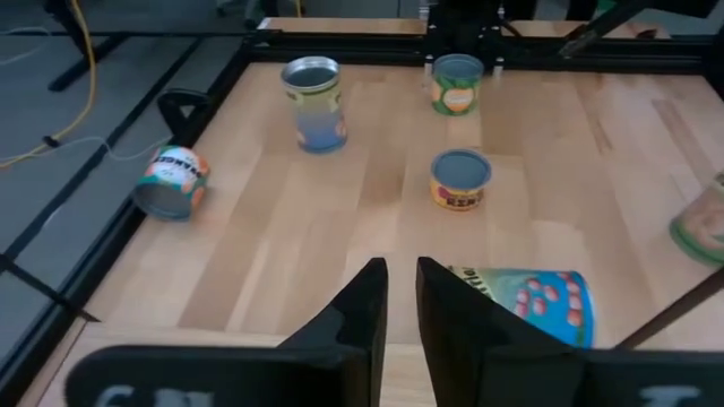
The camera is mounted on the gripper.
1. In this image, is the grey-lidded can at x=456, y=67 narrower than 2.7 centimeters?
No
2. How far is the grey-lidded can at x=456, y=67 from me, looking through this camera? Roughly is fine. Tell me briefly.
49 centimeters or so.
